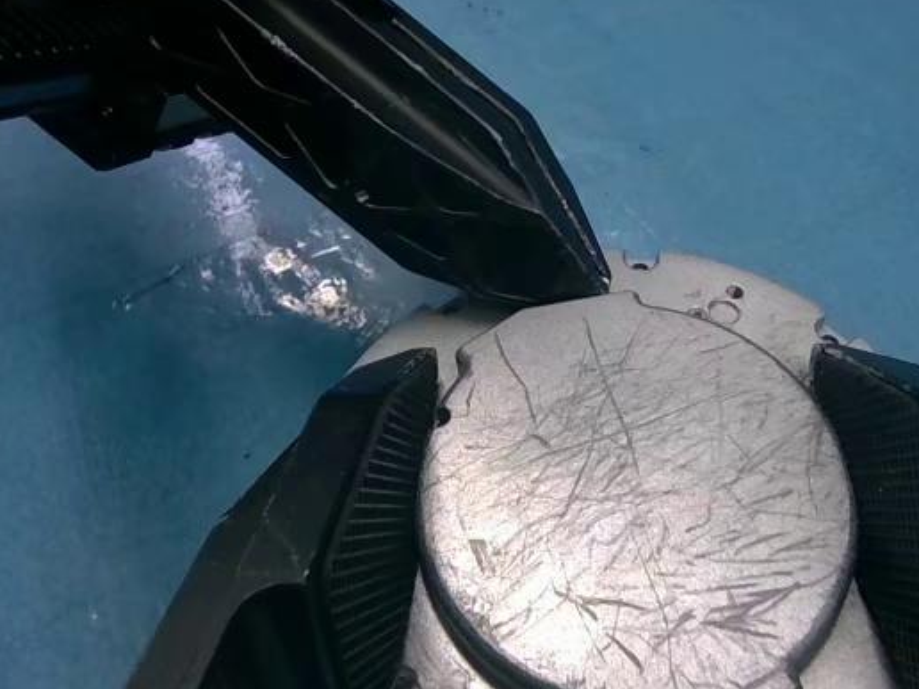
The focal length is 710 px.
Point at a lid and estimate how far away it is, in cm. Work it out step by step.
Pixel: (633, 488)
Opposite edges: (422, 494), (854, 517)
Size in pixels = √((854 - 422)² + (517 - 494)²) = 433 px
True size ≈ 5.1 cm
Depth = focal length × true size / size in pixels = 710 × 5.1 / 433 = 8.4 cm
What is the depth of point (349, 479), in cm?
7.0
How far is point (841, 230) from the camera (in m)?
0.17
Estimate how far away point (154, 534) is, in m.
0.12
